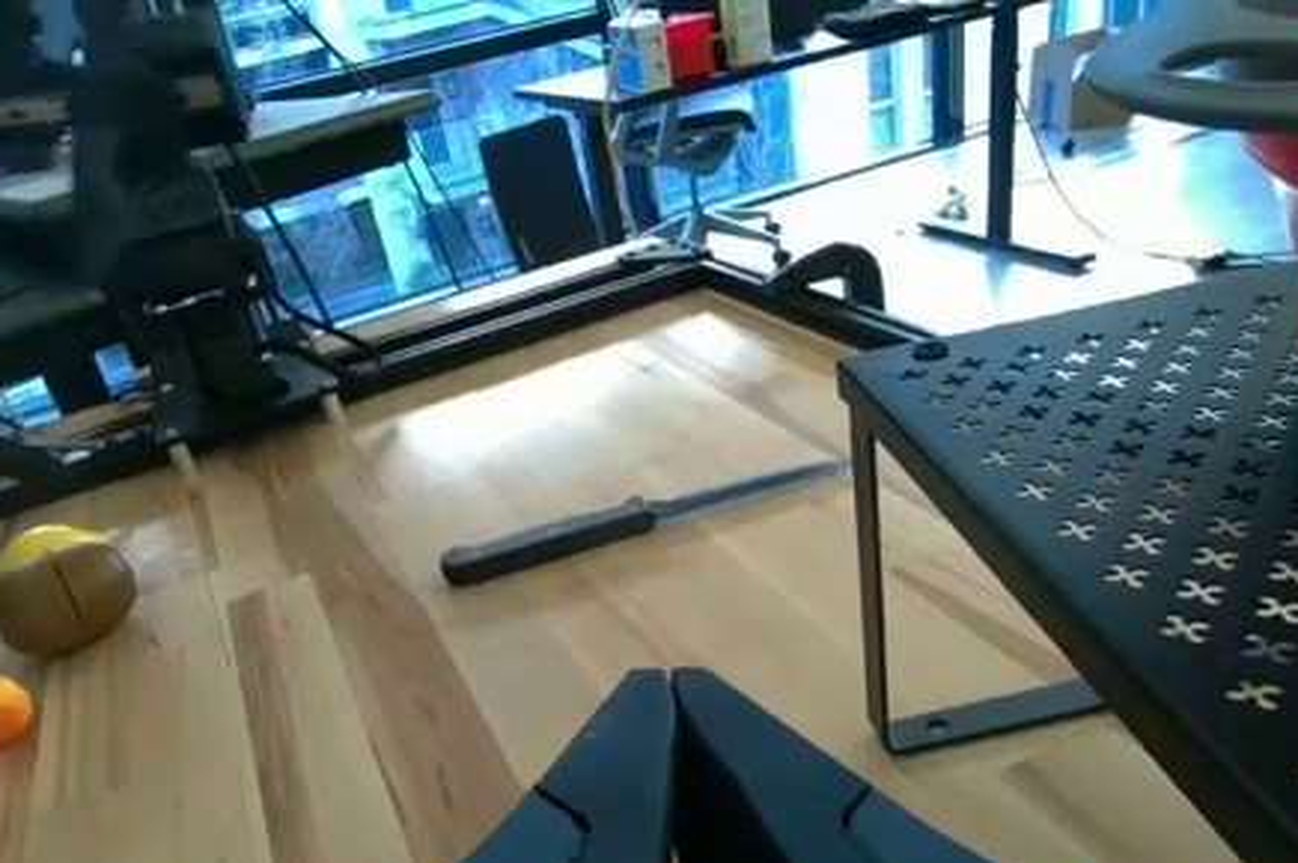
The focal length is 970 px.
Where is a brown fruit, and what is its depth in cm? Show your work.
Pixel: (58, 599)
Opposite edges: (43, 553), (81, 647)
Span in pixels = sqrt((81 - 43)^2 + (647 - 553)^2) = 101 px
Real span: about 4.9 cm
Distance = focal length * real span / span in pixels = 970 * 4.9 / 101 = 47.1 cm
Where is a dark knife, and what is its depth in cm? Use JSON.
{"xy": [474, 563], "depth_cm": 46.2}
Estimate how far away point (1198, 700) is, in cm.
13.7
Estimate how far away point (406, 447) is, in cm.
62.0
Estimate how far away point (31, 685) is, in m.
0.457
